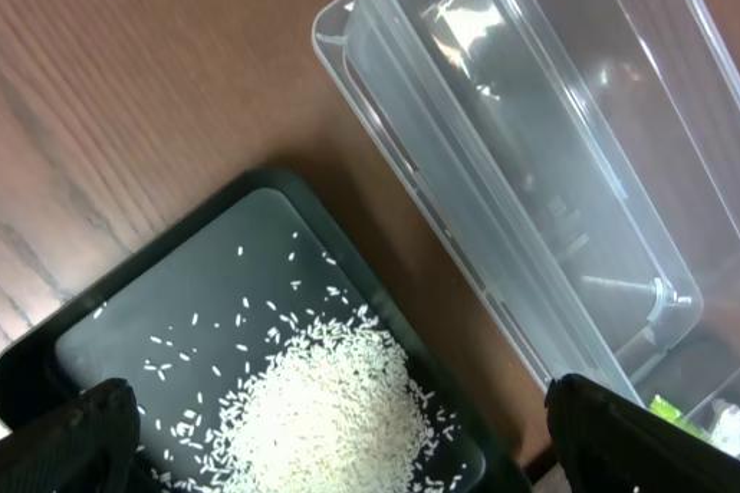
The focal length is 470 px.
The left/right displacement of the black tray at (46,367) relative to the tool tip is 167 millimeters to the left.
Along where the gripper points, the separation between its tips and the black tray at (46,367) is 134 millimeters.
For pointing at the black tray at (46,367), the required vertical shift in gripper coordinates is down.
